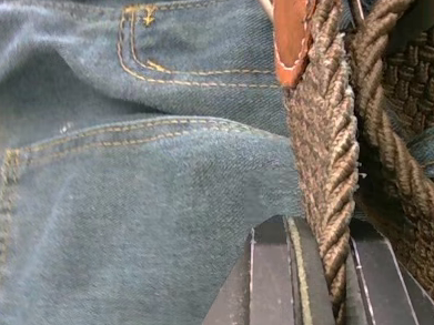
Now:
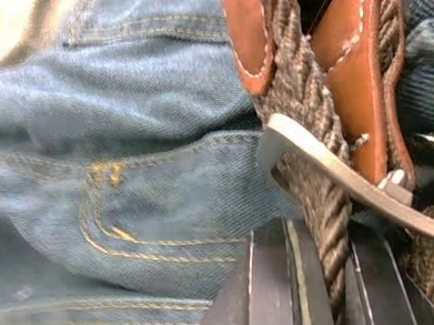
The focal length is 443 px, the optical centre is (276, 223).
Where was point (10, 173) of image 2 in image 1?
[52, 14]
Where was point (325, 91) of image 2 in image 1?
moved
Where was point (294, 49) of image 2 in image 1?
moved
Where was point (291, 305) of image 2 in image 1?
on the gripper
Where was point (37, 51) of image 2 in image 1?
out of view
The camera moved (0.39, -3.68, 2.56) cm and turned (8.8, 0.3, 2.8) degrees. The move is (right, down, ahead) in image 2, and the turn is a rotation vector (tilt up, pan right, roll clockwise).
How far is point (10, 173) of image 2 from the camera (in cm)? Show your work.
Same point in image 1: (52, 14)
Lens distortion: small
Without the rotation = (52, 14) rotated by (-8.8, -0.3, -2.8) degrees = (54, 102)
Disparity in y = 102 - 173 = -71 px
Pixels from centre = 102 - 223 = -121 px
Depth = (focal length · move down - pixels from centre · move ahead) / disparity = (443 · (-3.68) - (-121) · 2.56) / (-71) = (-1630.24 - (-309.76)) / (-71) = -1320.48 / (-71) = 18.6 cm
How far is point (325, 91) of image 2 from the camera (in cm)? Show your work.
Same point in image 1: it moved, so can't triangulate
Estimated depth ≈ 7.8 cm
